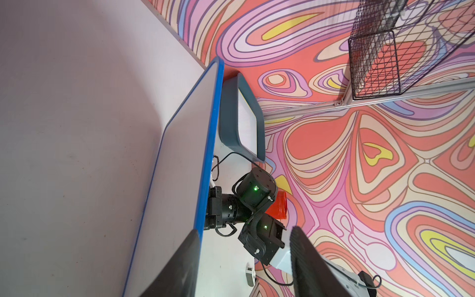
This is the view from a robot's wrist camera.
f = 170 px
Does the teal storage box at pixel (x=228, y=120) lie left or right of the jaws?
Left.
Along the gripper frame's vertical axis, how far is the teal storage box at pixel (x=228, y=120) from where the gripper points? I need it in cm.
Down: 7.7 cm.
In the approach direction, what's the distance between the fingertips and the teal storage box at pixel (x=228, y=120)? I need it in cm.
42.4 cm.
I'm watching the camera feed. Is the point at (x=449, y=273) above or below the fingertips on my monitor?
Below.
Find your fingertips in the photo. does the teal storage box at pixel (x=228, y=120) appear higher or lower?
Higher.
